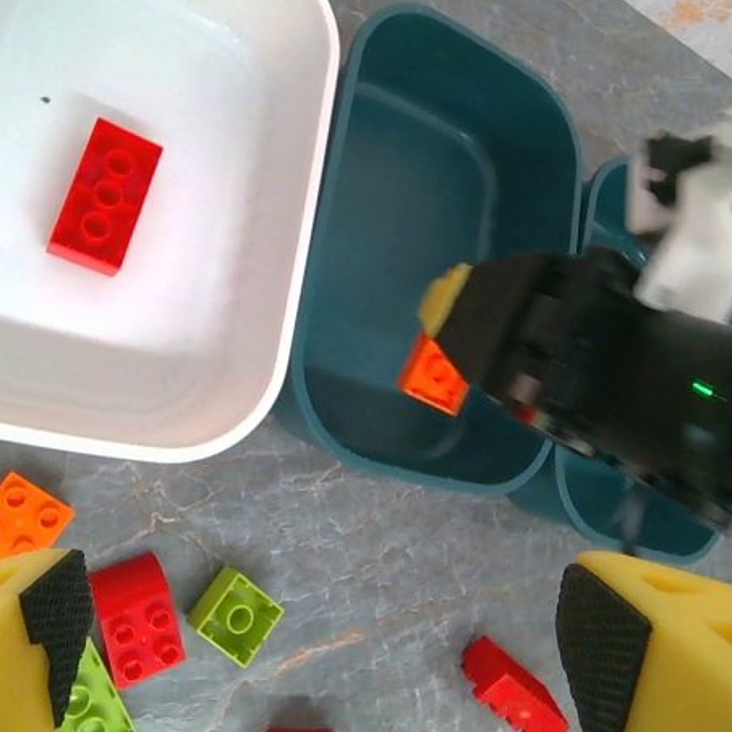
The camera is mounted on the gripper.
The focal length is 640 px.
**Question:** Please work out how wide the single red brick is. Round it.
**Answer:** Approximately 3 cm

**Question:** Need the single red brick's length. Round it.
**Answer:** Approximately 7 cm

